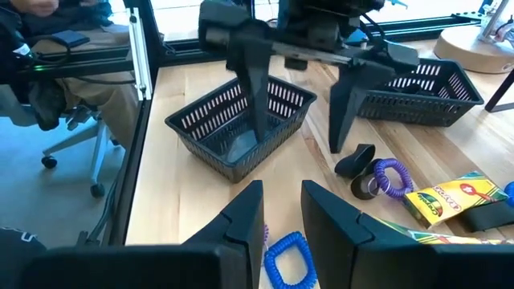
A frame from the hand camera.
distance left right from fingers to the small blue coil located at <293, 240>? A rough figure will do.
Right by 0.02 m
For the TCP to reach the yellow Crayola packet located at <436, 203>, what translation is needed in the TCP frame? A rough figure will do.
Right by 0.16 m, down by 0.09 m, forward by 0.12 m
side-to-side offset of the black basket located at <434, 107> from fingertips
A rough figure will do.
Right by 0.21 m
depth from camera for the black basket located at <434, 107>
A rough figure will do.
About 0.33 m
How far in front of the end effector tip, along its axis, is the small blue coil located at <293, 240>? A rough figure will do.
About 0.10 m
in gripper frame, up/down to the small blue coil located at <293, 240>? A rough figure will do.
Down by 0.11 m
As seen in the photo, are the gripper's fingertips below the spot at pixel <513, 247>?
No
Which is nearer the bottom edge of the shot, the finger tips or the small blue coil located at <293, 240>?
The small blue coil located at <293, 240>
